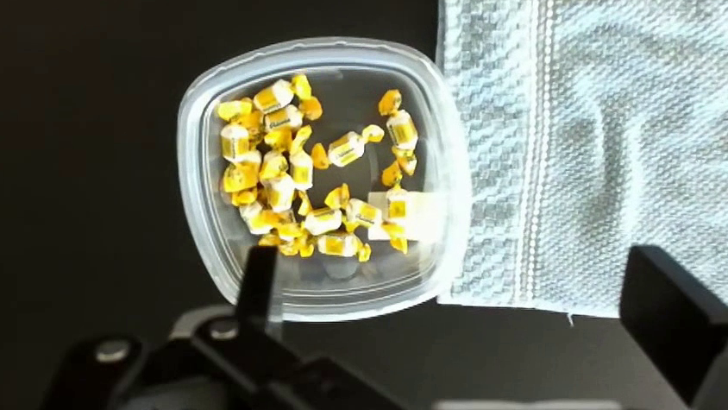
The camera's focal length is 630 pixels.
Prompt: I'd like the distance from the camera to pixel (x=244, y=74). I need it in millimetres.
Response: Its depth is about 363 mm.

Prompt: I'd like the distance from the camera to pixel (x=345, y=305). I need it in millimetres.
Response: Its depth is about 431 mm.

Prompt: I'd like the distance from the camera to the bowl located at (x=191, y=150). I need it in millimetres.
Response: Its depth is about 377 mm.

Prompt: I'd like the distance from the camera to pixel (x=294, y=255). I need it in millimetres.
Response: Its depth is about 444 mm.

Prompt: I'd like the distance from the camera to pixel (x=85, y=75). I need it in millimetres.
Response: Its depth is about 414 mm.

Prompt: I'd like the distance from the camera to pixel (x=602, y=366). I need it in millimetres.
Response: Its depth is about 469 mm.

